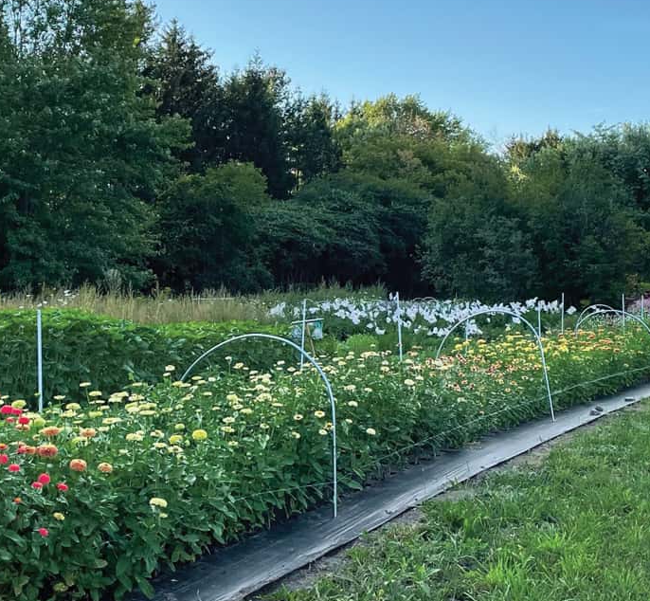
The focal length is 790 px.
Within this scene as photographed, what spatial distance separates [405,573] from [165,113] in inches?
864

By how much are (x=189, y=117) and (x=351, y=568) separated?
22.1m

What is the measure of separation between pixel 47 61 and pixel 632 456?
1414cm

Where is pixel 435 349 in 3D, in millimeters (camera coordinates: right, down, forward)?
(1329, 583, 9716)

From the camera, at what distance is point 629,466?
210 inches

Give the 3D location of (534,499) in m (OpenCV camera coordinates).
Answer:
(1.16, 1.10, 4.51)

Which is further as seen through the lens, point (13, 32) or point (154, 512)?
point (13, 32)

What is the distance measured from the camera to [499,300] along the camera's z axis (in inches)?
642

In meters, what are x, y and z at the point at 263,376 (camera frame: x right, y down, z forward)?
(-0.44, 0.54, 5.68)

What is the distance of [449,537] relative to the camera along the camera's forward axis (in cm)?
389

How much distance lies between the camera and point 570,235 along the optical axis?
1702 cm

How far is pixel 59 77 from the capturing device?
15.0 m

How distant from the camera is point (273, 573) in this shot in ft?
11.3

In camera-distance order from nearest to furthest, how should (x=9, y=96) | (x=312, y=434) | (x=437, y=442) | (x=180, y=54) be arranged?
(x=312, y=434) < (x=437, y=442) < (x=9, y=96) < (x=180, y=54)

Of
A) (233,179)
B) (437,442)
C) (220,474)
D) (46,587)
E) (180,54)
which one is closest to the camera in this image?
(46,587)

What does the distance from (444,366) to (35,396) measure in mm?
3573

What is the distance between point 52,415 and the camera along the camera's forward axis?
3.98 meters

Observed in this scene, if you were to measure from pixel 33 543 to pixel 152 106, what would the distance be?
15.7 metres

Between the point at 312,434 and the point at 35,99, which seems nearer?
the point at 312,434

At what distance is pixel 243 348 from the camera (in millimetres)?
7634

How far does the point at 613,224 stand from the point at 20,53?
13.0 meters

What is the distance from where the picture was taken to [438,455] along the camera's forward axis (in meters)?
5.74
